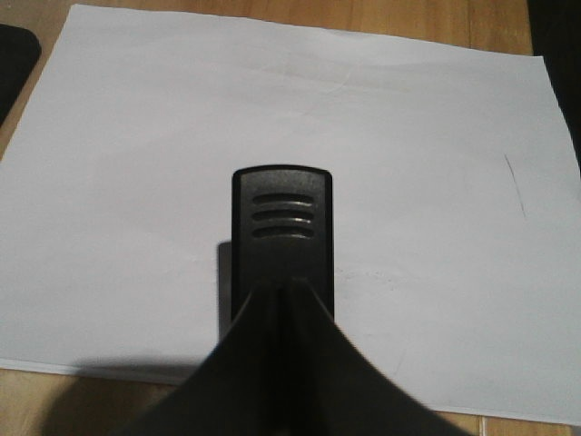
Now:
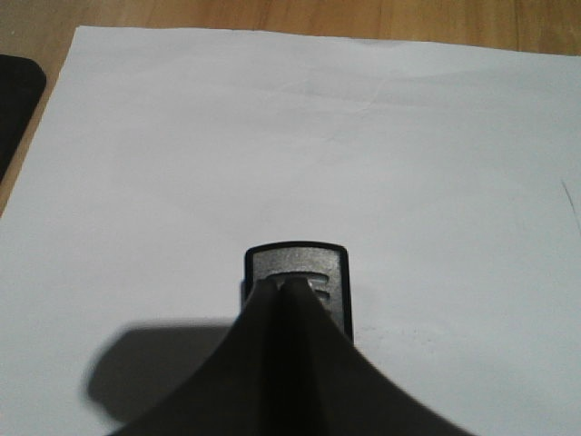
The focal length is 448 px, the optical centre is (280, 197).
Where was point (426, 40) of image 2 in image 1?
[391, 34]
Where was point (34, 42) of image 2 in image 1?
[31, 16]
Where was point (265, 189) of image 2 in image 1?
[246, 153]
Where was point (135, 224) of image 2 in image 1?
[124, 180]
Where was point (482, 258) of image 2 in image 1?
[436, 216]
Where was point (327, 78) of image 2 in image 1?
[304, 61]
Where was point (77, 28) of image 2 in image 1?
[72, 6]
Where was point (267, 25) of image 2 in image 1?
[251, 14]
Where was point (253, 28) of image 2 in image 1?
[238, 15]
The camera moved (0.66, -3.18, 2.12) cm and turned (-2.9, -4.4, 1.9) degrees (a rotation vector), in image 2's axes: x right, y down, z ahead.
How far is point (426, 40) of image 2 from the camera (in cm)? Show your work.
In image 1: (391, 34)
Lens distortion: small
Without the rotation = (391, 34) rotated by (2.9, 4.4, -1.9) degrees = (425, -1)
Shift in y = -1 - 40 = -41 px
Pixels from centre = -1 - 197 = -198 px
Depth = (focal length * move down - pixels from centre * move ahead) / shift = (448 * (-3.18) - (-198) * 2.12) / (-41) = (-1424.64 - (-419.76)) / (-41) = -1004.88 / (-41) = 24.5 cm
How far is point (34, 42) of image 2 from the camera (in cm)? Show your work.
In image 1: (31, 16)
Lens distortion: small
Without the rotation = (31, 16) rotated by (2.9, 4.4, -1.9) degrees = (64, 5)
Shift in y = 5 - 42 = -37 px
Pixels from centre = 5 - 197 = -192 px
Depth = (focal length * move down - pixels from centre * move ahead) / shift = (448 * (-3.18) - (-192) * 2.12) / (-37) = (-1424.64 - (-407.04)) / (-37) = -1017.6 / (-37) = 27.5 cm
